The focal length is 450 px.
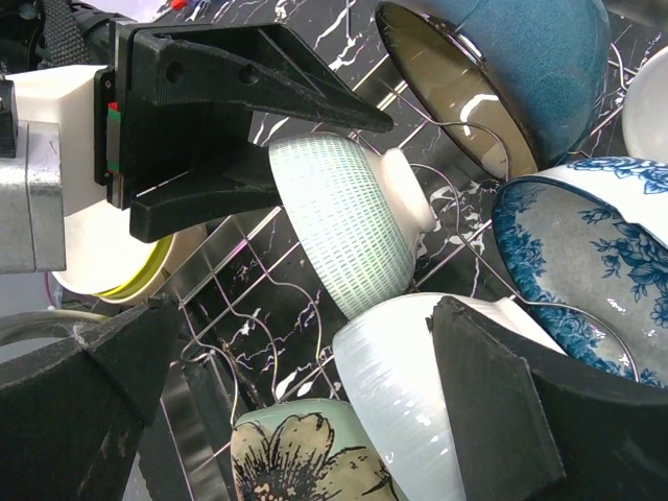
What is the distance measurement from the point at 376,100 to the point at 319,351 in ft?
0.70

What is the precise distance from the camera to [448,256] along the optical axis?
30.7 cm

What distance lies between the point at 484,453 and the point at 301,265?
0.27 m

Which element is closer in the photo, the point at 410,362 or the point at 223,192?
the point at 410,362

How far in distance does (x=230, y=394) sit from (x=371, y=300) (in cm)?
21.2

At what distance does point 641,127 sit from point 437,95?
10.4cm

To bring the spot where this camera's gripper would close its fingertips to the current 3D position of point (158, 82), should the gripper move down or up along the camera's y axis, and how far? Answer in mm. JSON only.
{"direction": "up", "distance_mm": 79}

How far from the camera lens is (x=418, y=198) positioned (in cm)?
20.3

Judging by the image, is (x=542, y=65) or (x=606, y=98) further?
(x=606, y=98)

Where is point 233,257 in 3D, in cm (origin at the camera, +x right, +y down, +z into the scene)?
(-9.2, 0.6, 41.0)

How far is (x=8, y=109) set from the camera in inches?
5.19

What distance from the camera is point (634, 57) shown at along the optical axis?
28.8 cm

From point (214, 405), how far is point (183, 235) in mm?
143

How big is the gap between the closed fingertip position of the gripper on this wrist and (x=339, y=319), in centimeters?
18.6

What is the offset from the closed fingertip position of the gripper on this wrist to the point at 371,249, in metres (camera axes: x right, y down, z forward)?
(0.026, -0.019, 0.044)

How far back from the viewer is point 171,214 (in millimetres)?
199

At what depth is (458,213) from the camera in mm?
312

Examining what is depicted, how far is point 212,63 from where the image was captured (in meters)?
0.17

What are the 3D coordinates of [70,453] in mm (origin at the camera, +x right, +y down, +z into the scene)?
(-51, 39, 86)

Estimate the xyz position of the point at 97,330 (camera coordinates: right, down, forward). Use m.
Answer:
(-0.058, 0.020, 0.109)

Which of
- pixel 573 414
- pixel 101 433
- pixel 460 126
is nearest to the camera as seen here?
pixel 573 414

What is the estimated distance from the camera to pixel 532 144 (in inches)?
7.53

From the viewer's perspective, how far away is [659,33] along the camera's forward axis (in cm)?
28.5

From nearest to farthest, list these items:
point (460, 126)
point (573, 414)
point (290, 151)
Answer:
1. point (573, 414)
2. point (290, 151)
3. point (460, 126)

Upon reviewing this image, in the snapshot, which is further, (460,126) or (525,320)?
(460,126)

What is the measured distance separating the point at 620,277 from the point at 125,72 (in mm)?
230

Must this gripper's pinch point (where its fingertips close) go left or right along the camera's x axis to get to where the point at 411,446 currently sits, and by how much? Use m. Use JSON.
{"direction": "right", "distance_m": 0.035}
